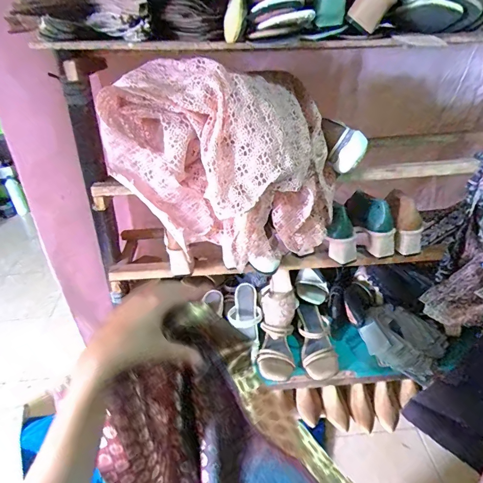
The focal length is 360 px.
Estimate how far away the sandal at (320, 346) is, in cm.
89.7
